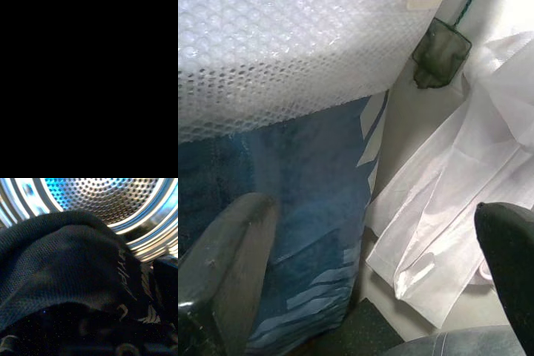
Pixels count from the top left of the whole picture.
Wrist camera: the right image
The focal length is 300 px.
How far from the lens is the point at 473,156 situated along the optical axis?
1.380 ft

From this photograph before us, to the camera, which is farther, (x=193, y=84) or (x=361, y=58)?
(x=361, y=58)

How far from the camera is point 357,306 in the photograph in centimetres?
80.2

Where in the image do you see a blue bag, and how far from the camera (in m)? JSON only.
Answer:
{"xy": [296, 223], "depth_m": 0.435}

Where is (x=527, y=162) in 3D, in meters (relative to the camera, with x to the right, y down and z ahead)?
(0.217, -0.019, 0.383)

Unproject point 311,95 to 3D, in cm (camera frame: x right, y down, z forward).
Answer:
(-4.6, -8.6, 31.2)

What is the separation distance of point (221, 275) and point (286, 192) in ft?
1.084

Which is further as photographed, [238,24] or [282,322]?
[282,322]

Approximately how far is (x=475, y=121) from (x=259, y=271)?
0.386 meters

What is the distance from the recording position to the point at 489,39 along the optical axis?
1.354 ft

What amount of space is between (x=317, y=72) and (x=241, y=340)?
25.8cm

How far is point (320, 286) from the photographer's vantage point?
588 mm

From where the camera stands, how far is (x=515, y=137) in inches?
13.85

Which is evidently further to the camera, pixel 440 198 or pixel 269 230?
pixel 440 198

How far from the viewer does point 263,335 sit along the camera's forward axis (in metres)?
0.557

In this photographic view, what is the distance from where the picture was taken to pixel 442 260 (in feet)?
1.630

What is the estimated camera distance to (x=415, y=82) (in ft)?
1.695

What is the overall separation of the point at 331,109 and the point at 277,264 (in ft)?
0.827
